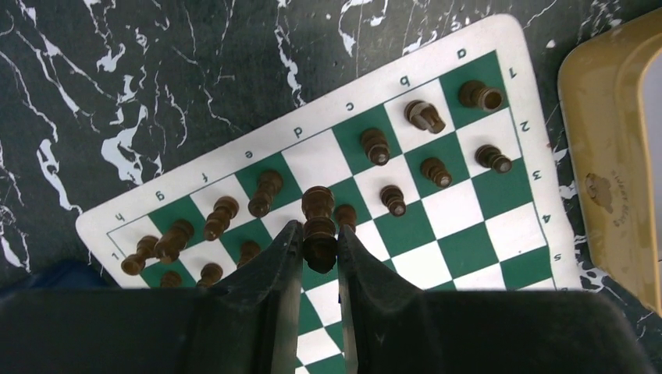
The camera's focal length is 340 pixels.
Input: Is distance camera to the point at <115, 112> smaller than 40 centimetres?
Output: Yes.
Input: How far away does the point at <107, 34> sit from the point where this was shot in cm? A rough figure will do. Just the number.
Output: 20
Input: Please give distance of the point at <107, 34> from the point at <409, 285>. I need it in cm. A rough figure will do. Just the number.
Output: 23
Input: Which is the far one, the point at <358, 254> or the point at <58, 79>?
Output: point at <58, 79>
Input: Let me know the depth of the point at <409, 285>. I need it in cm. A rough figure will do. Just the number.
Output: 8
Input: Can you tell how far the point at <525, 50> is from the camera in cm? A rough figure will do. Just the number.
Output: 20
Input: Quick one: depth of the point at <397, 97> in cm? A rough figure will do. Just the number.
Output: 21
